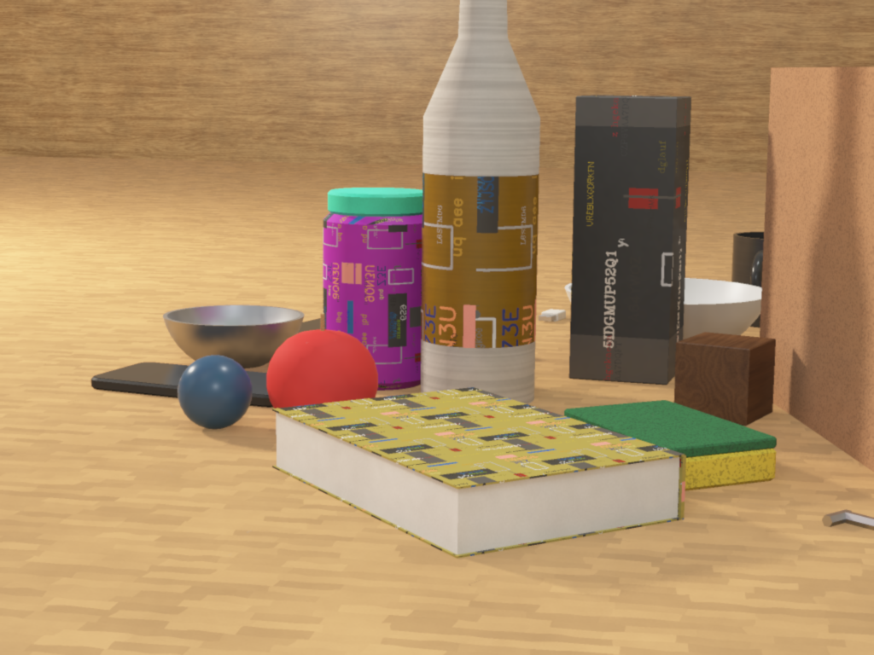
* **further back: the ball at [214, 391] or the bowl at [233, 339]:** the bowl
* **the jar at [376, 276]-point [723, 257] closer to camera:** the jar at [376, 276]
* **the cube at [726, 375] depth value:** 99.5 centimeters
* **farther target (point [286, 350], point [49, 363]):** point [49, 363]
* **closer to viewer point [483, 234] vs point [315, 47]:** point [483, 234]
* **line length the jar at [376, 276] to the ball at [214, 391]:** 17.3 centimeters
